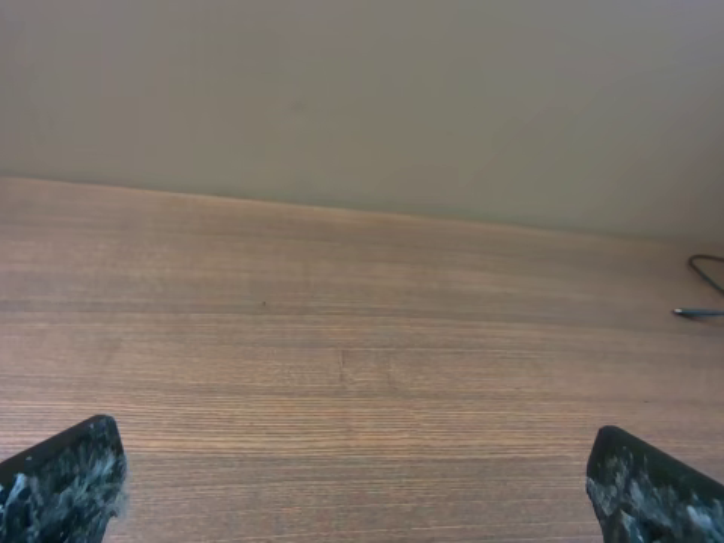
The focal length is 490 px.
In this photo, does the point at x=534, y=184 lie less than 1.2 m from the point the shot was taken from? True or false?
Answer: True
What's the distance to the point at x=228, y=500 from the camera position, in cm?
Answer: 26 cm
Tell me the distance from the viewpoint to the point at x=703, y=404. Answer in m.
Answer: 0.40 m
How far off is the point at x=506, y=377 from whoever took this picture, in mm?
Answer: 390 mm
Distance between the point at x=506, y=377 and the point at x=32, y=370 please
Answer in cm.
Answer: 34 cm
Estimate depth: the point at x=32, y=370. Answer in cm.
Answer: 32 cm
